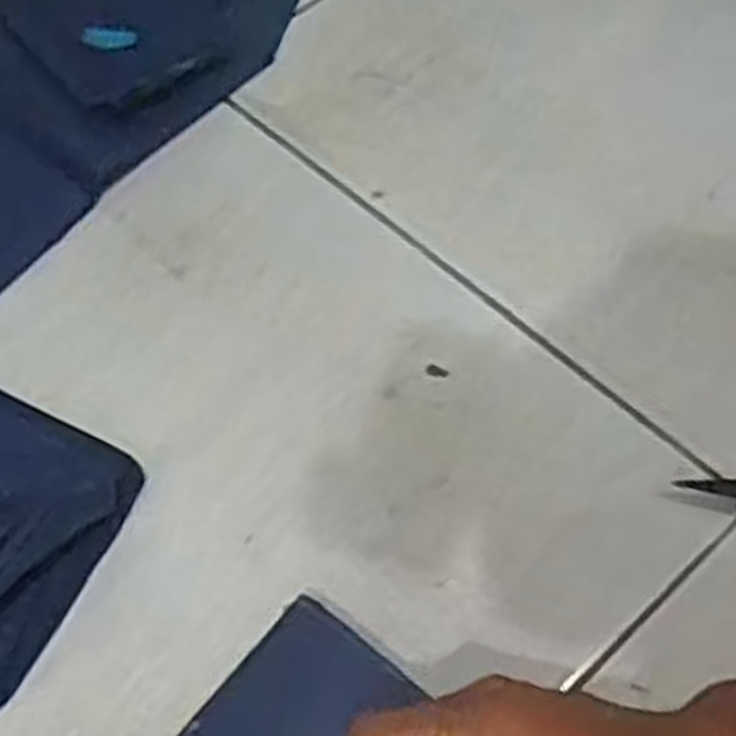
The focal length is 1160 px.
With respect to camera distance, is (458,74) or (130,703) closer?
(130,703)

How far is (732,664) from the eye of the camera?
0.51 meters

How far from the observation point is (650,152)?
664 millimetres

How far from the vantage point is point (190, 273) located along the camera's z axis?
61.1 cm

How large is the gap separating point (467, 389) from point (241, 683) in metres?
0.20

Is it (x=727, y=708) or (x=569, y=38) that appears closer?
(x=727, y=708)

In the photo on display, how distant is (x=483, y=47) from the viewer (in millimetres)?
699

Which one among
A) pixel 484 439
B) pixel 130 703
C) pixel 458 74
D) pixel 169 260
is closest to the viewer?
pixel 130 703

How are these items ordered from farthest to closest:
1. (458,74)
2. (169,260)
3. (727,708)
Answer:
(458,74), (169,260), (727,708)

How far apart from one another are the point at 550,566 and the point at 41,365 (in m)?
0.27

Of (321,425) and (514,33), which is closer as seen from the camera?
(321,425)

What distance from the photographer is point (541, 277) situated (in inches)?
24.09

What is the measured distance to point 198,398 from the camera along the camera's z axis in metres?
0.57

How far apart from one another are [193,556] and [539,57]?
0.37m

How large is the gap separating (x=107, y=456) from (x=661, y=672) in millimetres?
265

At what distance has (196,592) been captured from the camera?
51.8 centimetres

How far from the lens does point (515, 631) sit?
51.3cm

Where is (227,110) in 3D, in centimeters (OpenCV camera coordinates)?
(-8.3, -15.3, 67.8)

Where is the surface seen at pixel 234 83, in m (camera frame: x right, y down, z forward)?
(-0.080, -0.171, 0.687)

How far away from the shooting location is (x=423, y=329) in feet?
1.96

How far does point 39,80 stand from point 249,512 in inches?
11.83

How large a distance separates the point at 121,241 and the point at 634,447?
28.9 centimetres

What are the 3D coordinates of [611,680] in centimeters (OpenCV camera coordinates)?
(10.1, 13.1, 50.2)
